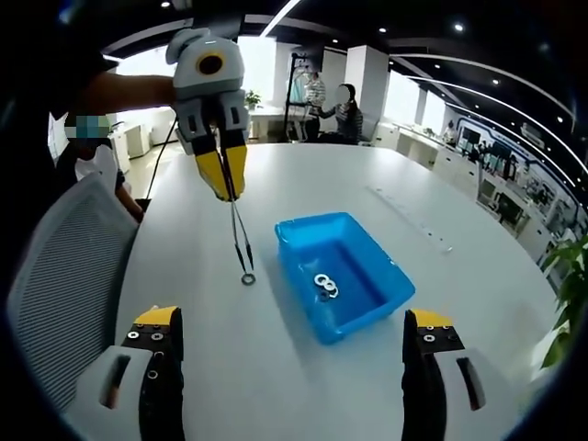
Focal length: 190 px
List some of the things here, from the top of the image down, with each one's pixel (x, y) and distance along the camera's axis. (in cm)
green potted plant: [252, 99]; 261.2 cm
white cabinet: [385, 136]; 290.1 cm
clear plastic ruler: [435, 239]; 35.3 cm
metal washer: [248, 278]; 24.7 cm
metal washer: [320, 279]; 25.3 cm
blue plastic tray: [371, 286]; 24.6 cm
metal washer: [330, 286]; 24.4 cm

